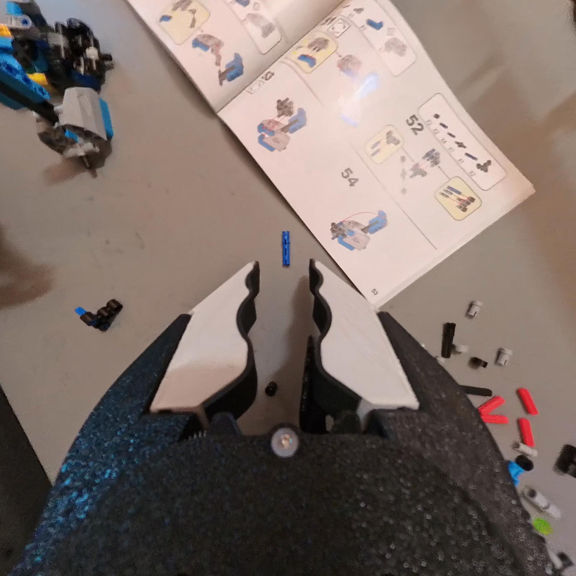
Query: Point (297,217) further away than point (296,509)?
Result: Yes.
Query: From this vantage point, how far off is point (211,412) (centimetres)?
Result: 6.4 centimetres, roughly.
Query: Is point (418,353) in excess of 10 centimetres from the lens?
Result: No.
Query: Depth check: which is nearer the camera, point (325,282) or point (190,213)?
Result: Going with point (325,282).
Query: What's the camera's distance to point (302,84) (centimetres)?
Result: I'd say 16.2 centimetres.
Query: What is the true 3D distance from point (302,84) to point (296,509) (centimetres)?
Result: Roughly 21.2 centimetres.
